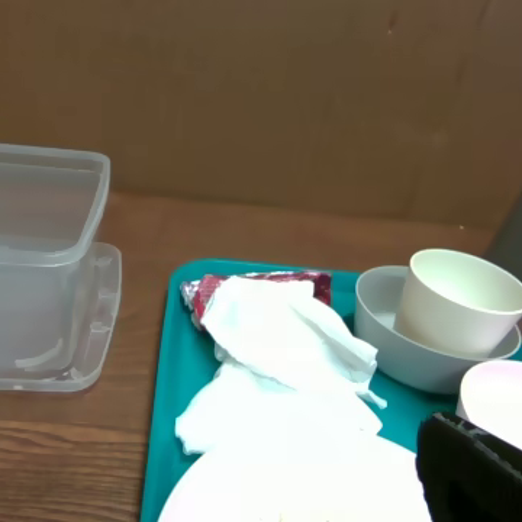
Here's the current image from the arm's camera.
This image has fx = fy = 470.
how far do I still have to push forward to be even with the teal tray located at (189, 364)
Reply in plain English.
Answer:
That'd be 8.1 in.
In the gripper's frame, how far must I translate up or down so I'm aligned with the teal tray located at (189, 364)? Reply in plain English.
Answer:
The up/down move of the end effector in its own frame that lines it up with the teal tray located at (189, 364) is 5.8 in down.
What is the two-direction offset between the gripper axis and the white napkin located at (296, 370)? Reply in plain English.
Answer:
Move 2.7 in to the right and 5.3 in down.
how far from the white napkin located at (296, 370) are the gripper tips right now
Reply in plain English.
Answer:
Close to 9.4 in.
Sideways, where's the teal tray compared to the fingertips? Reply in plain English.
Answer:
0.2 in to the left, roughly.
